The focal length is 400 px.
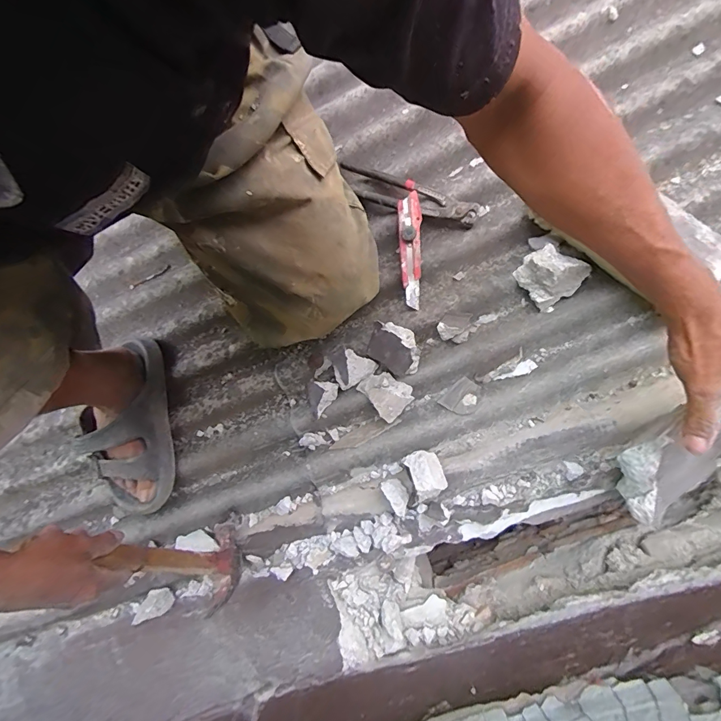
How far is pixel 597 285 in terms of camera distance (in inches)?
20.98

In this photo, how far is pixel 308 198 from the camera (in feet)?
1.440

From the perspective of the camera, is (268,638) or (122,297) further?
(122,297)

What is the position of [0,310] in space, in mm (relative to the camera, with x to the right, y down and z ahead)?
(-268, -37, 296)

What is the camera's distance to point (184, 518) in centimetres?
64.0

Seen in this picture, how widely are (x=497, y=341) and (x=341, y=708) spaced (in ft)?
1.550

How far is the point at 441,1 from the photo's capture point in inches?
7.68

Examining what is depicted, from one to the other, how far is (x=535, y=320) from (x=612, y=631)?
358 mm

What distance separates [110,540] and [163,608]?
0.256 m

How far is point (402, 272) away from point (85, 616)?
0.769 m

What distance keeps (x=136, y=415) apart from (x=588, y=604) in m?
0.657

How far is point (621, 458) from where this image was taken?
0.428 m

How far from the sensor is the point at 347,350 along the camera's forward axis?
0.582 meters

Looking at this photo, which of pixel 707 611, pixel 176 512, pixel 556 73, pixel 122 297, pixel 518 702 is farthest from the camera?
pixel 122 297

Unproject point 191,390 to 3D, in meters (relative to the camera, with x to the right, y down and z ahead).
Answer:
(-0.288, 0.051, 0.676)

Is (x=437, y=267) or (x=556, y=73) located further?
(x=437, y=267)

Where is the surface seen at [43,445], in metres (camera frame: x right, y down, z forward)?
(-0.580, 0.155, 0.726)

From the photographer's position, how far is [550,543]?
0.627 meters

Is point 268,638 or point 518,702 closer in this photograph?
point 518,702

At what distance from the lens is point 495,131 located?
0.311 m

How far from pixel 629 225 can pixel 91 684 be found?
3.003 feet

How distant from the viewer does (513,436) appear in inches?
21.15

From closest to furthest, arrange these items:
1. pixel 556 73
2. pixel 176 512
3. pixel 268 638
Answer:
pixel 556 73
pixel 268 638
pixel 176 512
